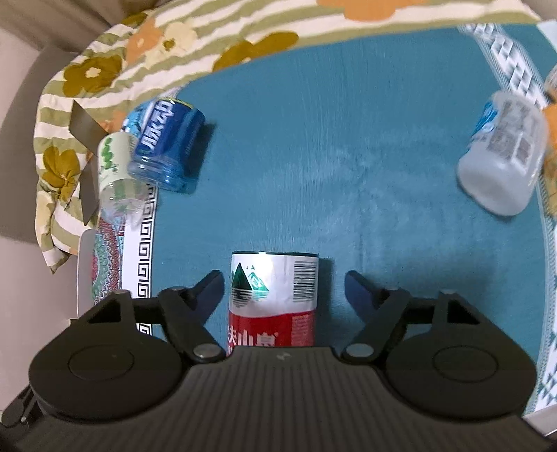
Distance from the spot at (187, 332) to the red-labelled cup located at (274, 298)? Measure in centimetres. 7.6
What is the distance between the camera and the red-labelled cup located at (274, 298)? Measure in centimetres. 13.7
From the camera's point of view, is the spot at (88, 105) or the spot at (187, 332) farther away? spot at (88, 105)
